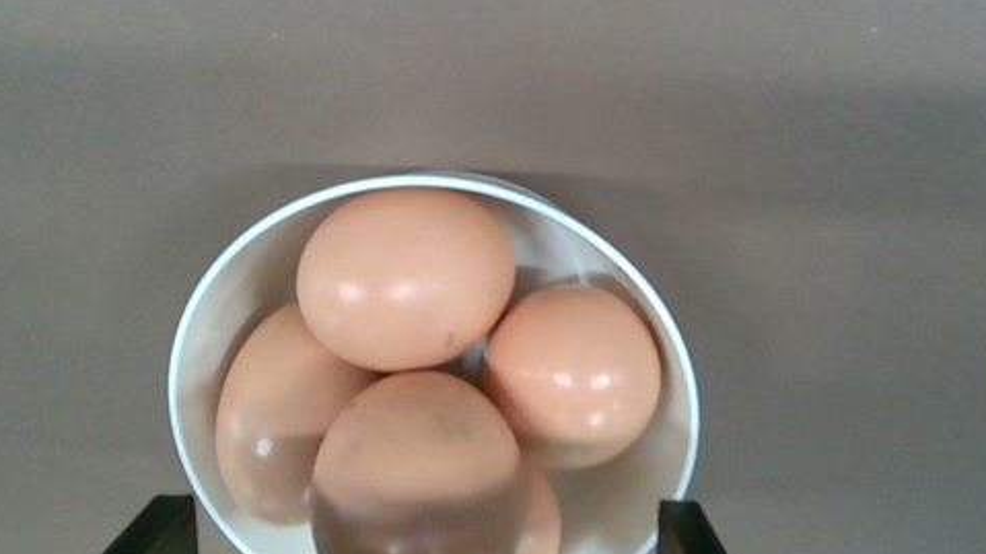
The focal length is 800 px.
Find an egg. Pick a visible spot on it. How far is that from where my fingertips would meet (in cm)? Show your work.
Where the fingertips would meet: at (434, 517), depth ≈ 16.4 cm
Egg: at (406, 270), depth ≈ 16.3 cm
Forward = object depth - fingertip depth = 16.3 - 16.4 = -0.1 cm
Right of the fingertips ≈ -0.6 cm
Down from the fingertips ≈ -5.1 cm
Total distance = sqrt(forward^2 + right^2 + down^2) = sqrt((-0.1)^2 + (-0.6)^2 + (-5.1)^2) = 5.1 cm
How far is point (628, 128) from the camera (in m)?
0.200
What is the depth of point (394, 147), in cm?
20.5
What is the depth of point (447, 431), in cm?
15.7
